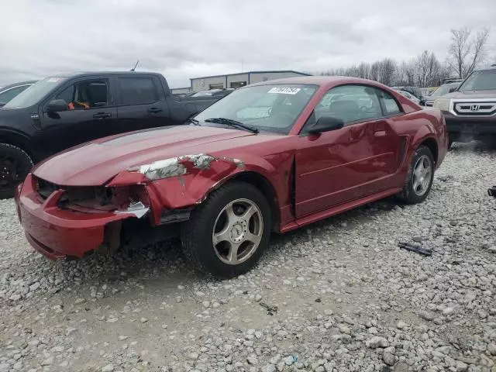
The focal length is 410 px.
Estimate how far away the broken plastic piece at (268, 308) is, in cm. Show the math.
Edge pixels: (258, 304), (277, 310)
True span ≈ 13.3 cm
Span in pixels = √((277 − 258)² + (310 − 304)²) = 20 px
Distance from the camera = focal length × true span ÷ span in pixels = 410 × 13.3 ÷ 20 = 272.6 cm
